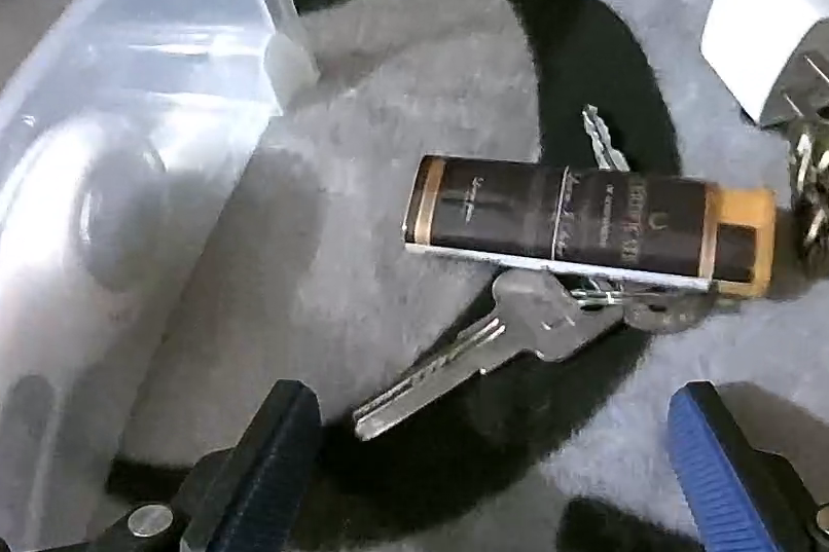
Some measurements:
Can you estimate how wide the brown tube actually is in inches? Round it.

It's about 1 in across.

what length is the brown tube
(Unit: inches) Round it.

Roughly 3 in.

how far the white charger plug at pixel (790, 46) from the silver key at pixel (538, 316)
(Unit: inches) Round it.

approx 3 in

